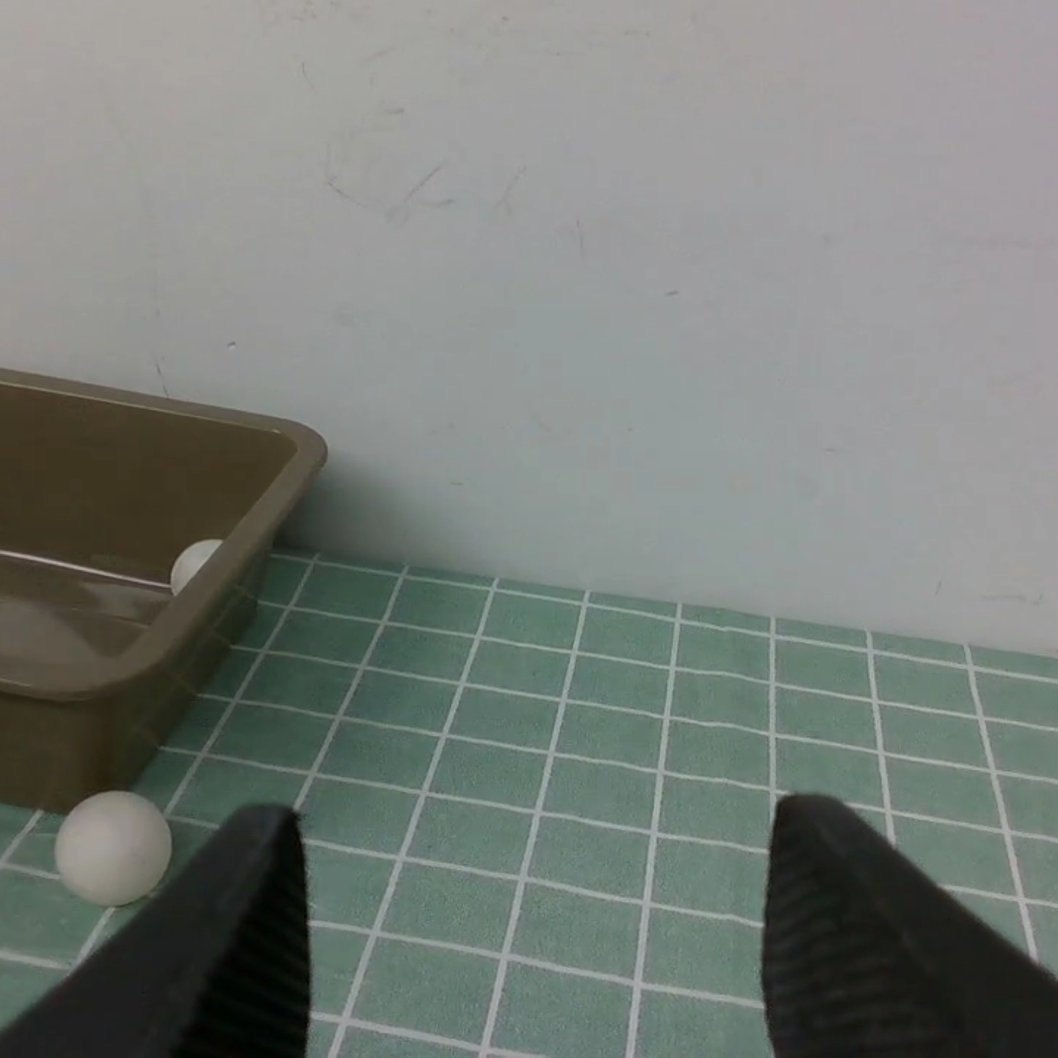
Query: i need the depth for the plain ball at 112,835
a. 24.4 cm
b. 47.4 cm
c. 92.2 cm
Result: b. 47.4 cm
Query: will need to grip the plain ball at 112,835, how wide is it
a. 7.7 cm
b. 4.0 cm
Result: b. 4.0 cm
